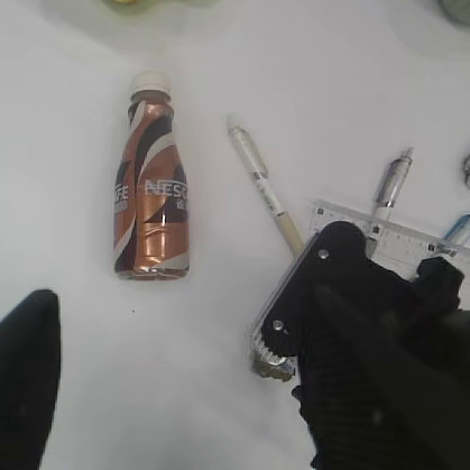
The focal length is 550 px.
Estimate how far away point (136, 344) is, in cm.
43.4
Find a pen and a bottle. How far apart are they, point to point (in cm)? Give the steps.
Pen: at (254, 164), depth ≈ 46.9 cm
Bottle: at (151, 248), depth ≈ 39.3 cm
Difference in the image plane ≈ 10.5 cm
Depth difference = 46.9 - 39.3 = 7.6 cm
Total distance = √(difference in the image plane² + depth difference²) = √(10.5² + 7.6²) = 13.0 cm
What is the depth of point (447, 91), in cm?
51.9
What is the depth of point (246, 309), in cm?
45.2
